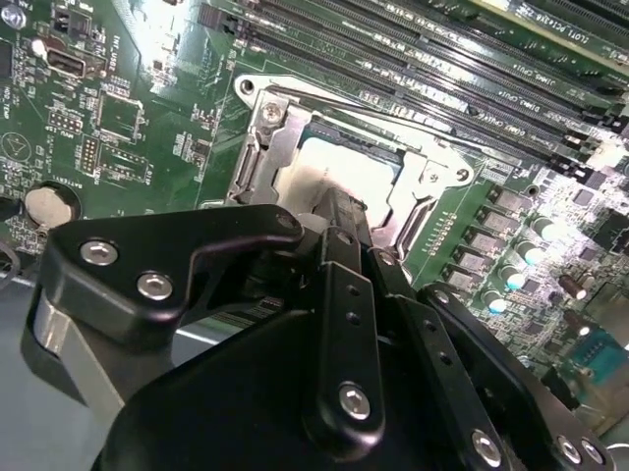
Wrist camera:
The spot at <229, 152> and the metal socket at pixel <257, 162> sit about 1.5 centimetres from each other.
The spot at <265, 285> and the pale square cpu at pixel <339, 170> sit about 6.7 centimetres from each other.
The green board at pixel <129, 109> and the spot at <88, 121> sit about 1.9 centimetres from each other.
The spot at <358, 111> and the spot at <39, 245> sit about 16.2 centimetres from each other.
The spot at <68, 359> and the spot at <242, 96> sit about 11.3 centimetres from each other.
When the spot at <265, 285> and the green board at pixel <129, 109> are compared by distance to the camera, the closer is the spot at <265, 285>.
